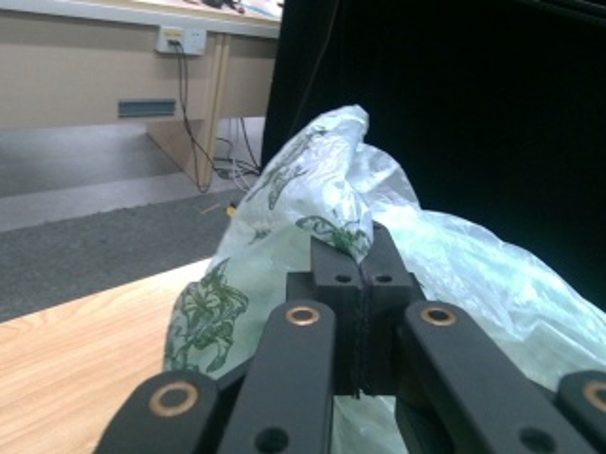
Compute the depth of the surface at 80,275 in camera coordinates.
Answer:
126.2 cm
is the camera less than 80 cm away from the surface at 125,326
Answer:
Yes
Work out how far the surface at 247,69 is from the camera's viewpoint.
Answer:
166.6 cm
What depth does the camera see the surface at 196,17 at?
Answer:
139.8 cm
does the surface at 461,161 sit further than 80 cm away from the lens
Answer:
Yes
